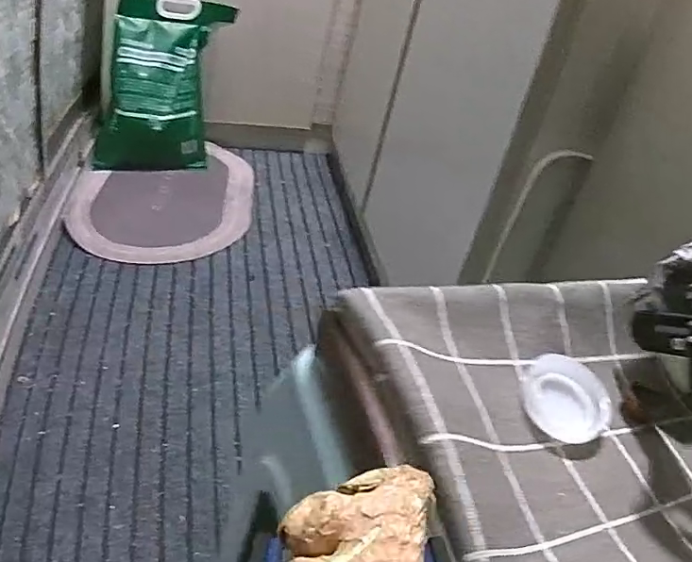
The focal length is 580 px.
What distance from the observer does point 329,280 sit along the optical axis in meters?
1.056

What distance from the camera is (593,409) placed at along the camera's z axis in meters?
0.229

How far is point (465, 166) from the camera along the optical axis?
0.696 meters

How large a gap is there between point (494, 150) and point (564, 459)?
48.2cm

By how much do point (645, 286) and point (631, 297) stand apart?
0.010 meters

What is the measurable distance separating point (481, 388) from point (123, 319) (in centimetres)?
76.3

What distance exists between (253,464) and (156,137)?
110.1cm

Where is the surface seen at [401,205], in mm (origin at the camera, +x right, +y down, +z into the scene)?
(88, -123, 920)

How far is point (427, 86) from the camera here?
33.40 inches

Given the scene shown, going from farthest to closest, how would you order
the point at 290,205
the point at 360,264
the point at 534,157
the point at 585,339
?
the point at 290,205, the point at 360,264, the point at 534,157, the point at 585,339

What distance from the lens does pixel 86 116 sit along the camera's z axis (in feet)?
4.180

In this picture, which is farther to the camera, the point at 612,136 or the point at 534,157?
the point at 534,157

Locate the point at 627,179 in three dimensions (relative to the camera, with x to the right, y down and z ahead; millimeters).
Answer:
(265, -108, 505)

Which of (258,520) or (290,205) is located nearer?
(258,520)

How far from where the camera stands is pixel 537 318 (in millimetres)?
253

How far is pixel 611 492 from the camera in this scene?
0.197m

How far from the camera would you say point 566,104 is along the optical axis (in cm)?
55.7
